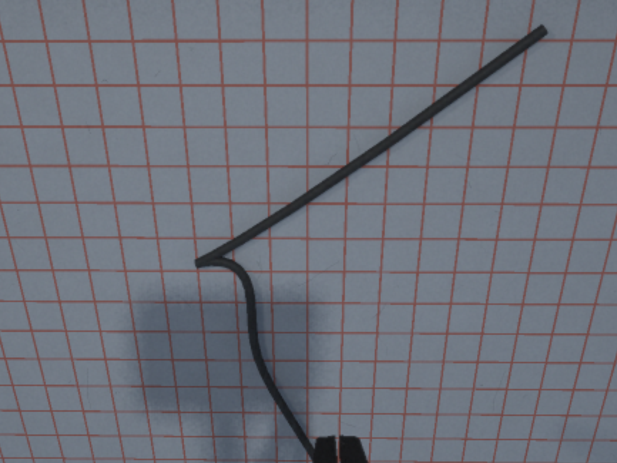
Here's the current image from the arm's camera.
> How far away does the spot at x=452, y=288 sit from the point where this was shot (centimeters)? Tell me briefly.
About 19.7 cm.
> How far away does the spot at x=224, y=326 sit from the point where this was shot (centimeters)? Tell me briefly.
About 20.4 cm.
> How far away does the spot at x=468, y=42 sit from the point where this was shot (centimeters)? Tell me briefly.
About 16.3 cm.
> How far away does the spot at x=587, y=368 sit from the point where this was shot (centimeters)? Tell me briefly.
About 21.0 cm.
